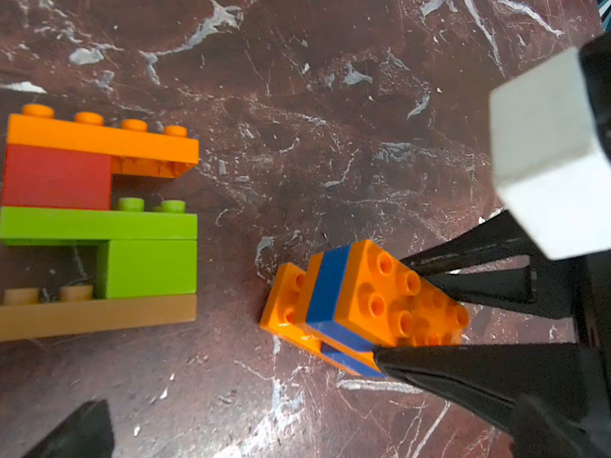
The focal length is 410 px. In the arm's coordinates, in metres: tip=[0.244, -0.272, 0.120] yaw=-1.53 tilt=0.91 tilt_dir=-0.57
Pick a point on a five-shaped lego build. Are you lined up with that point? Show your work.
Five-shaped lego build: pixel (98, 224)
Going straight down, the gripper lands at: (165, 357)
Gap right in the image ≈ -0.037 m
Gap up in the image ≈ 0.049 m
Image right, in the arm's axes = (cos(yaw), sin(yaw)) = (cos(-1.53), sin(-1.53)) = (0.041, -0.999)
Image up, in the arm's axes = (-sin(yaw), cos(yaw)) = (0.999, 0.041)
Move = gap right · image right + gap up · image up = -0.037 · (0.041, -0.999) + 0.049 · (0.999, 0.041) = (0.047, 0.039) m
New position = tip + move = (0.244, -0.272) + (0.047, 0.039) = (0.291, -0.233) m
Distance to move = √(0.047² + 0.039²) = 0.061 m
Lined up (within 0.02 m)? 0.061 ≥ 0.02, so no
